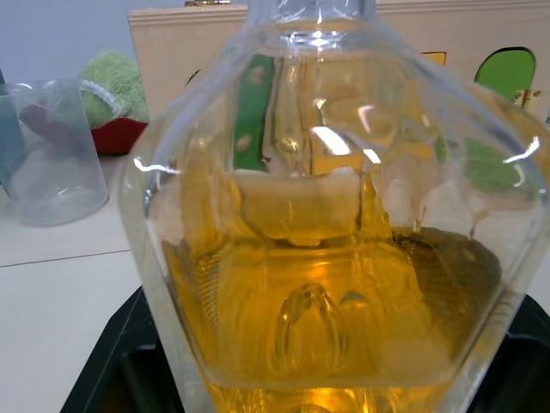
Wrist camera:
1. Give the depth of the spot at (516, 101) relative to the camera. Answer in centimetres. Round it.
24 cm
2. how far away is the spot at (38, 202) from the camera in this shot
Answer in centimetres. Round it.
23 cm
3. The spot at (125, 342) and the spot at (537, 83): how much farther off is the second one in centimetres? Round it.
18 cm
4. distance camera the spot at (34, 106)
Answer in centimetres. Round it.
21 cm
